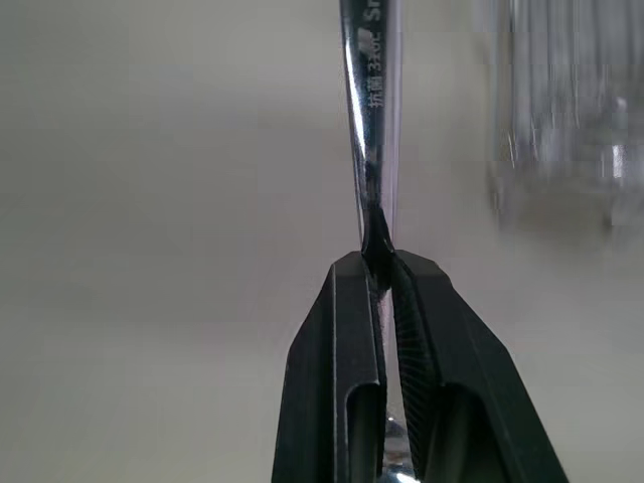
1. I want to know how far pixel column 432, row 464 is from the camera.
It's 6.6 cm away.
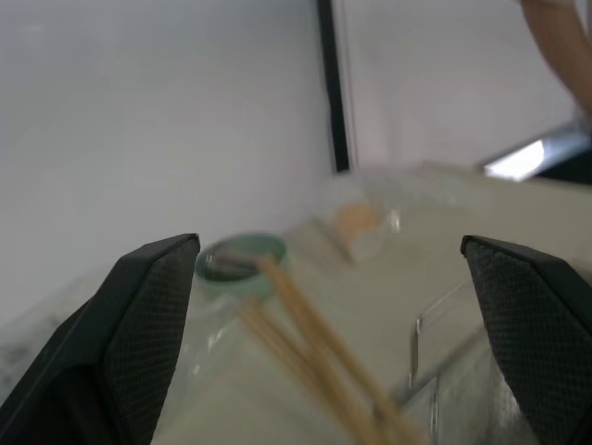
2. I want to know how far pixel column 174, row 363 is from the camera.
It's 8.4 cm away.
